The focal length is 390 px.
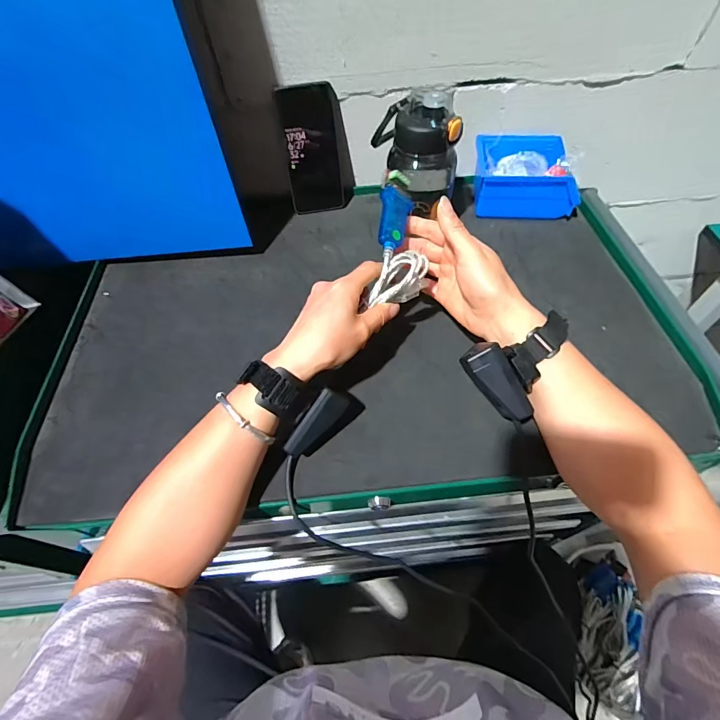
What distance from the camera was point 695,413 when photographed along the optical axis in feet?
1.266

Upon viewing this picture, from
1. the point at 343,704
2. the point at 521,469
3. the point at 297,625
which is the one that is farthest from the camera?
the point at 297,625

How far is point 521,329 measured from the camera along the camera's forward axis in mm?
345

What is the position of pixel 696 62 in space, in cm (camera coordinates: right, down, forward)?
(44.8, -39.5, 52.0)

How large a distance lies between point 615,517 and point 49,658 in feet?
1.334

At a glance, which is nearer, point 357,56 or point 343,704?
point 343,704

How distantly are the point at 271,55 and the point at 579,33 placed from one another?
0.378 meters

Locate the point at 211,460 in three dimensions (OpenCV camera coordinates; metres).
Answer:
(-0.115, 0.078, 0.308)

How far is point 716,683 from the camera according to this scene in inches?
8.38

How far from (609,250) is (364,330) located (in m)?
0.381

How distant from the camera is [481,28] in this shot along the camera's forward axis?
476 mm

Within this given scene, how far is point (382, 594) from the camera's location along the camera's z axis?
3.584ft

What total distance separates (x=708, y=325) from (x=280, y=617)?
48.08 inches

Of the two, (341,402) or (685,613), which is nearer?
(685,613)

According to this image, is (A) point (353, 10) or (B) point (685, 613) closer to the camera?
(B) point (685, 613)

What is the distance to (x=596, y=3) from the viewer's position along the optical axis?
0.459 metres

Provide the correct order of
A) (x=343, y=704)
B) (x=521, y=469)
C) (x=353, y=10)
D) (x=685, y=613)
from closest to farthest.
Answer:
(x=685, y=613), (x=343, y=704), (x=521, y=469), (x=353, y=10)

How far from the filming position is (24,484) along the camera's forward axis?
385 millimetres

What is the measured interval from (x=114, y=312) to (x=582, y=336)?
1.888 ft

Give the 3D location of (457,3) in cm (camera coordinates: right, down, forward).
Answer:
(11.4, -41.5, 45.5)

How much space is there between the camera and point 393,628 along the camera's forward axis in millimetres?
1068

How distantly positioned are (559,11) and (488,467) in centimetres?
53.2

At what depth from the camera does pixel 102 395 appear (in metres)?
0.437
